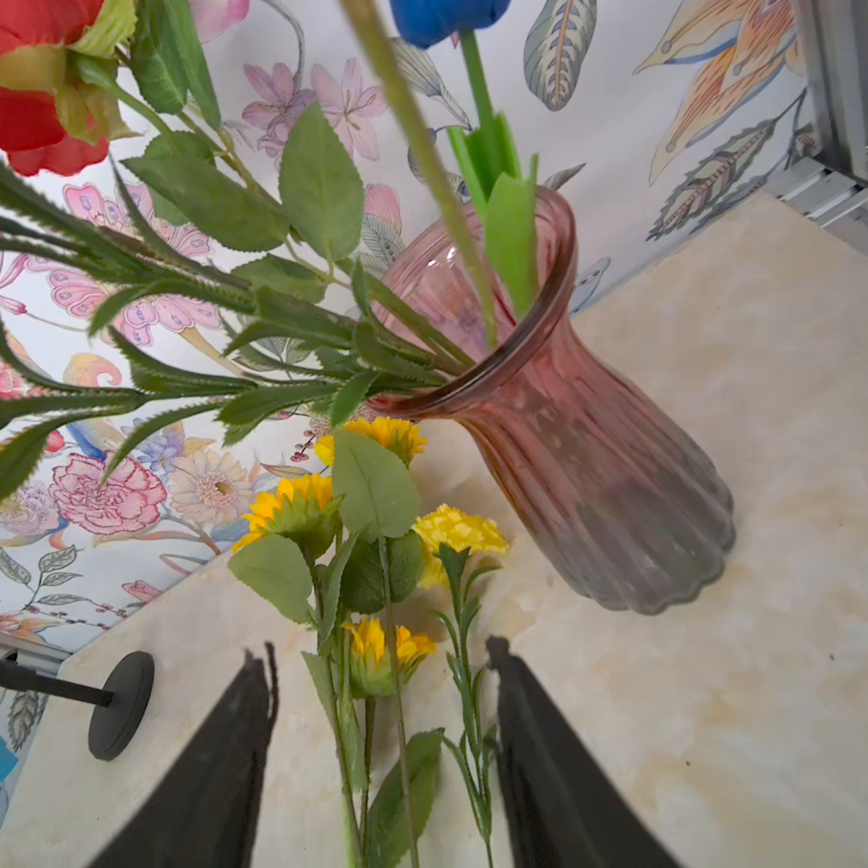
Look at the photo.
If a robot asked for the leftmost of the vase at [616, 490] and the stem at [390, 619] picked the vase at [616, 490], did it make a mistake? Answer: yes
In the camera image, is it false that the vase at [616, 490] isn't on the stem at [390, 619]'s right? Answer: yes
